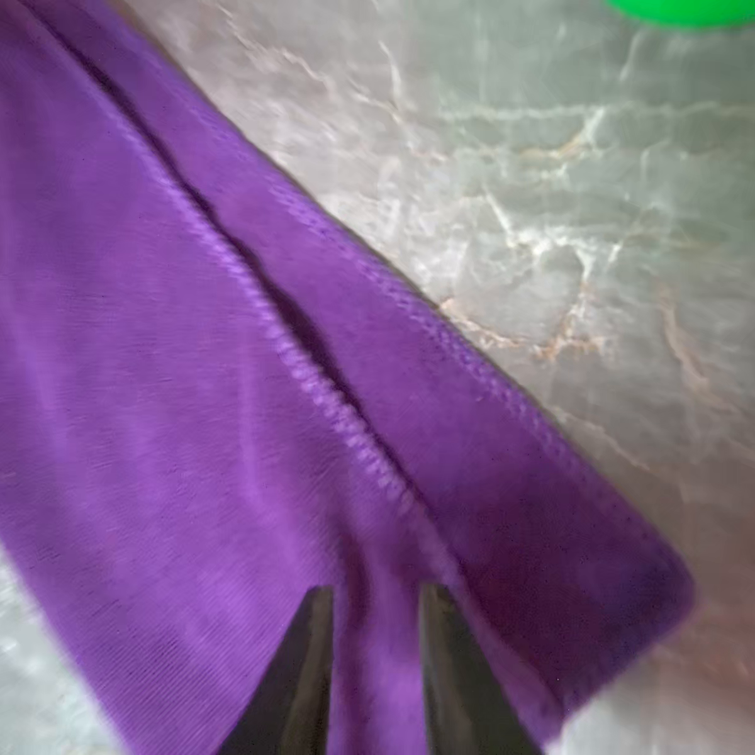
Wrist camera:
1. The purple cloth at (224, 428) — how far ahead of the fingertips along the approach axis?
1.8 in
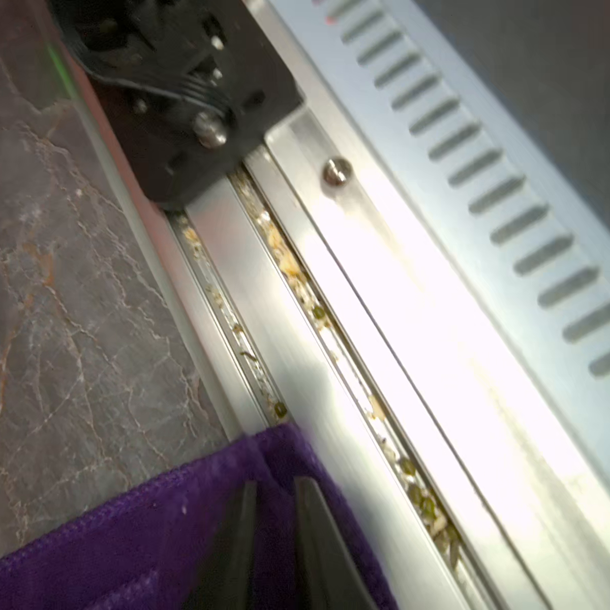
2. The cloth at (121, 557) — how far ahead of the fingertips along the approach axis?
0.4 in
